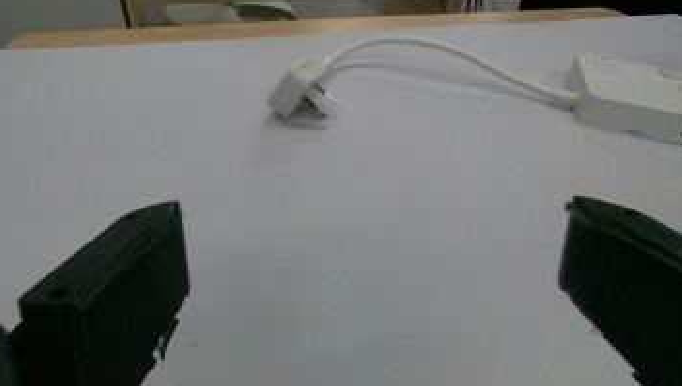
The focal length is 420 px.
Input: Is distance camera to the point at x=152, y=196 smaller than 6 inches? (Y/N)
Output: N
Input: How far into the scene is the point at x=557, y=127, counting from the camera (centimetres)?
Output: 32.1 centimetres
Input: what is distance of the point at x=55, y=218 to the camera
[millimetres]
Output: 203 millimetres
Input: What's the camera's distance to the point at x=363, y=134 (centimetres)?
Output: 28.6 centimetres
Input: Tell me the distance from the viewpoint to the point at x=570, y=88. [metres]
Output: 0.361 metres
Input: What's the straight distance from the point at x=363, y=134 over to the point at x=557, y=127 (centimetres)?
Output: 15.3 centimetres
